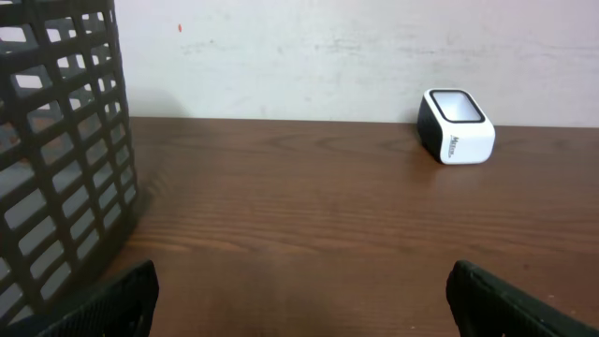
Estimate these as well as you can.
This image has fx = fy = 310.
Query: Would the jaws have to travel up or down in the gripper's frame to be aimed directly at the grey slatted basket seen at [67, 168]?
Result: down
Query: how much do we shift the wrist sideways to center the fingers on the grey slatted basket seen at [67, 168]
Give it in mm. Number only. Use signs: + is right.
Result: -167
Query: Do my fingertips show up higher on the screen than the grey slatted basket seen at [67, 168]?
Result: no
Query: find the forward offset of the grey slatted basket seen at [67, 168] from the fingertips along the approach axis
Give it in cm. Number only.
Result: 12.3
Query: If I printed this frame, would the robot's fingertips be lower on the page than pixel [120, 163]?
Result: yes
